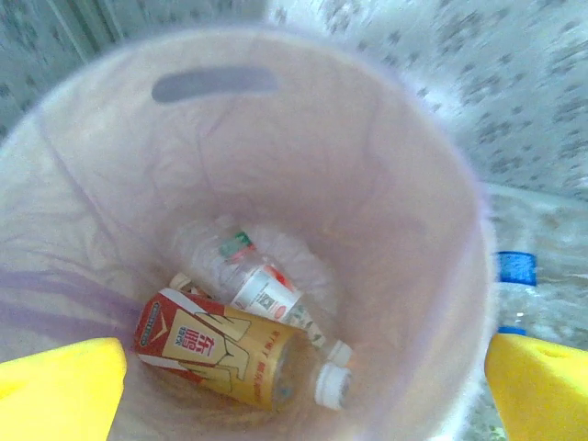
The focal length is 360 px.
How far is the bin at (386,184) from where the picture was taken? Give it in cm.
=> Approx. 26.2 cm
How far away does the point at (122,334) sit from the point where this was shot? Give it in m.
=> Approx. 0.303 m
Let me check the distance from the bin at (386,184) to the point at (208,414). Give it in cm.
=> Approx. 23.0 cm
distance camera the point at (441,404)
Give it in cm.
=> Approx. 16.6 cm
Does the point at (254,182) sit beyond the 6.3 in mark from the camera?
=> Yes
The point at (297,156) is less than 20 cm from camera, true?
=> No
